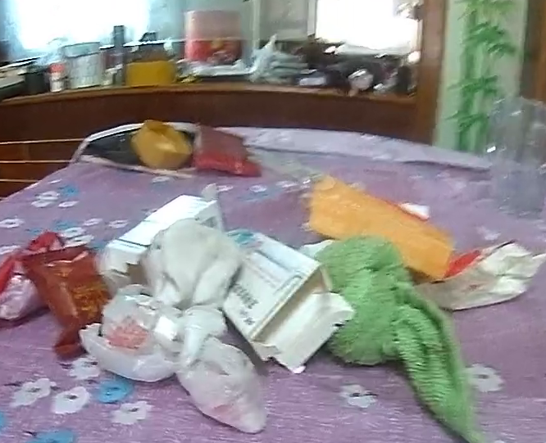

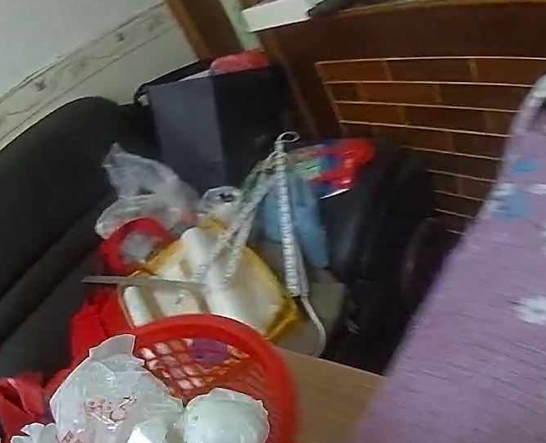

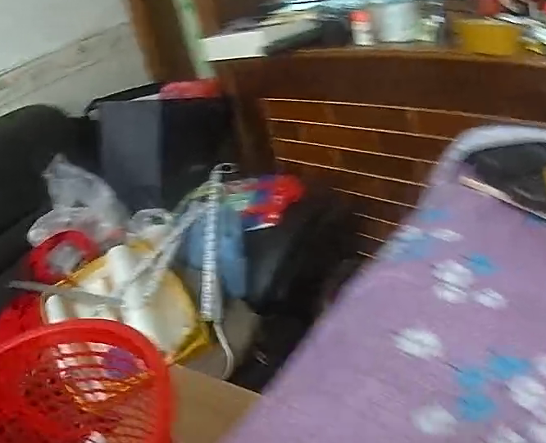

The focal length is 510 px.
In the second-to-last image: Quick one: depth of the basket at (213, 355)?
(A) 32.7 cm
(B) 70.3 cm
(A)
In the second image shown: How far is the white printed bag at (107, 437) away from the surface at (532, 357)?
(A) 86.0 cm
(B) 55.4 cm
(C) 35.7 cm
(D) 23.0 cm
(D)
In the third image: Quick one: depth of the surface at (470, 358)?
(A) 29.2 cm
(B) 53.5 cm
(A)
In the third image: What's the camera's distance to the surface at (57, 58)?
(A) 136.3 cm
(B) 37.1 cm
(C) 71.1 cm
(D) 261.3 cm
(A)
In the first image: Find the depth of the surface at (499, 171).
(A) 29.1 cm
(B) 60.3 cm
(B)
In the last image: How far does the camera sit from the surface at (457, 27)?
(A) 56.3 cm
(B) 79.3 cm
(B)
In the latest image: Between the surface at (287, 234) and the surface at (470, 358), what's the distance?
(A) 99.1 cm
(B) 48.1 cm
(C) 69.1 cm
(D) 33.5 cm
(C)
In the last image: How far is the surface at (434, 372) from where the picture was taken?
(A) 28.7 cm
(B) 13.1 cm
(A)
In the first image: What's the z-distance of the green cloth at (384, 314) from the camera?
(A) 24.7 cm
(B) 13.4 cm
(A)
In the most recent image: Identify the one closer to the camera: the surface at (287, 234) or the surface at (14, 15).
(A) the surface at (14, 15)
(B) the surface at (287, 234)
(B)
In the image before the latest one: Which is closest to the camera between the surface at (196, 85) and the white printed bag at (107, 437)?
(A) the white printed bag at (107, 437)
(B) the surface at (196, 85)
(A)
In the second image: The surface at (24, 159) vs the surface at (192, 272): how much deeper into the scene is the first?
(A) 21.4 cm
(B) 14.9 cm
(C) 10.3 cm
(A)
